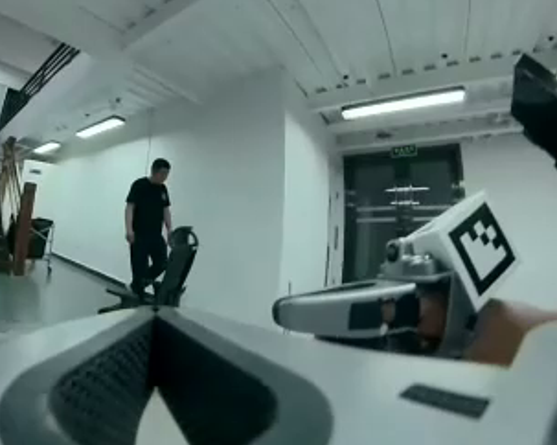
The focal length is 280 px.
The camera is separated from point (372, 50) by 2.4 m.
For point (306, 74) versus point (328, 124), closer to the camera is point (306, 74).
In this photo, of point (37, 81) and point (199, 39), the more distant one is point (37, 81).
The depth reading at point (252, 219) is 2.6 m.
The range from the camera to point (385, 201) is 4.7 m.
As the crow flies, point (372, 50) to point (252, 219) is 1.9 m.
